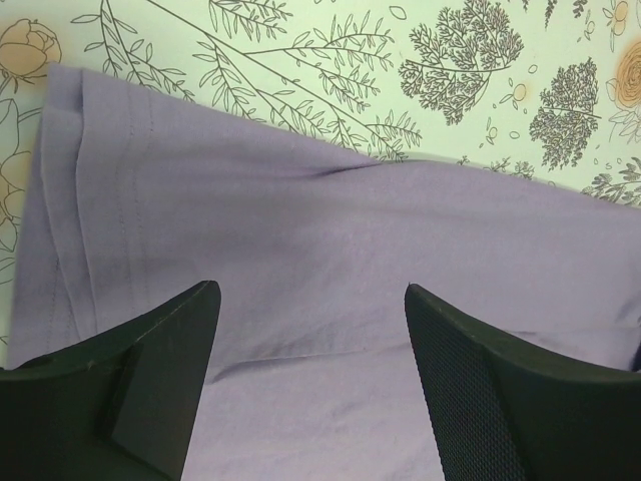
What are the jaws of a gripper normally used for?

They are used for grasping and holding objects.

Please compute the straight-line distance between pixel (299, 343) and the stitched hem at (76, 220). Report lengths in centimetres. No need to be exact. Write numbers in words.

twelve centimetres

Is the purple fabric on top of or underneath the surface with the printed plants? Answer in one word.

Top

How much deeper does pixel (550, 185) sit in the image than pixel (299, 343)? Report lengths in centimetres. No need to be exact. Write numbers in words.

four centimetres

I want to know how far pixel (47, 293) is from the camera. Report lengths in centimetres. No need to be exact. Write numbers in words.

fifteen centimetres

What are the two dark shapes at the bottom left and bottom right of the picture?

They are the black fingers of the gripper.

camera to the stitched hem at (76, 220) distance pls
Report lengths in centimetres. No need to be exact. Write numbers in words.

fifteen centimetres

